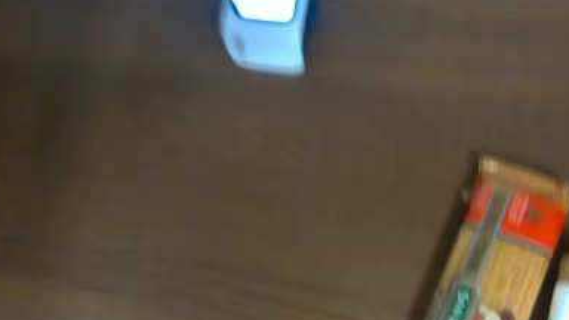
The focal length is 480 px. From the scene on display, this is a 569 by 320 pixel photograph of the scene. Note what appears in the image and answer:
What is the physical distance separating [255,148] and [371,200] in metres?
0.14

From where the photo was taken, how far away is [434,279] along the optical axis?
45.3 cm

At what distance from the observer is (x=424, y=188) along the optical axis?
0.49 metres

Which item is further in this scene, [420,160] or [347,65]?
[347,65]

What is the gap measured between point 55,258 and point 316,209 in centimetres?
29.6

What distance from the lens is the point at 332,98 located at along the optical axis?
0.55 metres

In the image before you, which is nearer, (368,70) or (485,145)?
(485,145)

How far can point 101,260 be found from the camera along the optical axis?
0.53m

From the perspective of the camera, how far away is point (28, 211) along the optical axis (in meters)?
0.57

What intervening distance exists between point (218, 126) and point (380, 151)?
18.7 centimetres

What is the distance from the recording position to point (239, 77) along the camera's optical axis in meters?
0.58

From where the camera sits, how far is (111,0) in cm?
66.4

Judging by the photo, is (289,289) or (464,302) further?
(289,289)

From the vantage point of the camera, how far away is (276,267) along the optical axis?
48.9 centimetres

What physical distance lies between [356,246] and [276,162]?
128mm

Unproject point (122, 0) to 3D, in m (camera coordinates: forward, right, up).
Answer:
(0.661, -0.213, 0.210)

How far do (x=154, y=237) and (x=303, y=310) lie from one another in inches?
7.14

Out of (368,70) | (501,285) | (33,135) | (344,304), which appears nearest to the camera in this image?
(501,285)

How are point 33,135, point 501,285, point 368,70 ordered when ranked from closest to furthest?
point 501,285 → point 368,70 → point 33,135

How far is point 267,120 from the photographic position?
55.2cm

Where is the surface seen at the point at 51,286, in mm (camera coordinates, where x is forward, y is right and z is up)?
(530, -254, -139)

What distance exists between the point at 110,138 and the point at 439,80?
387mm

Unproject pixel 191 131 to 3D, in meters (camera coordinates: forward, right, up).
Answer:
(0.567, -0.106, 0.033)
